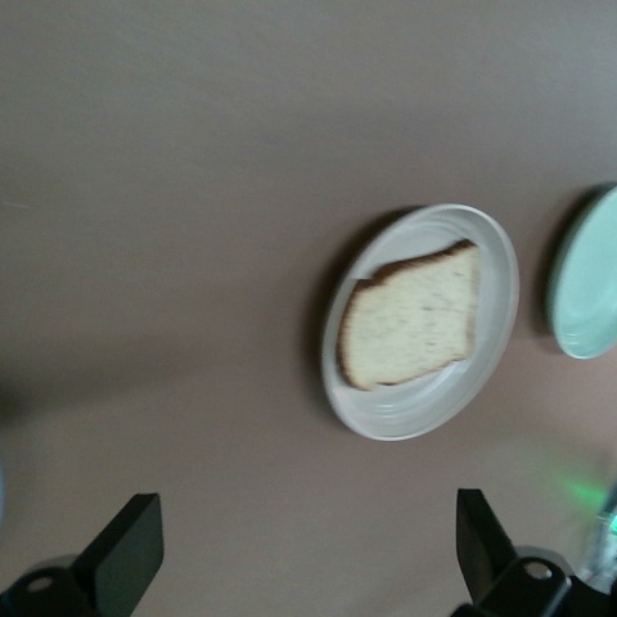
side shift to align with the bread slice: 59 millimeters to the right
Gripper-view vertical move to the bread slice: Up
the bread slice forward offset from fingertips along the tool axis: 226 millimeters
